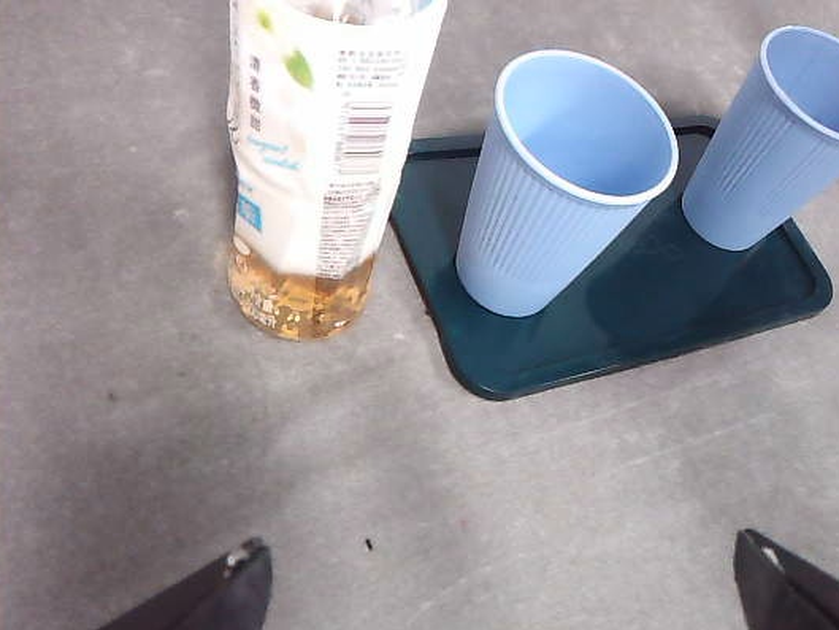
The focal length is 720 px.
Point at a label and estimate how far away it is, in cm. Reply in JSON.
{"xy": [325, 91], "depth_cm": 22.1}
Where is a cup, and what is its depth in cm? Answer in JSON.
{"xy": [579, 146], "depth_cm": 35.2}
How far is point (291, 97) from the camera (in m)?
0.23
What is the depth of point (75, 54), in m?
0.39
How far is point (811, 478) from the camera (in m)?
0.41
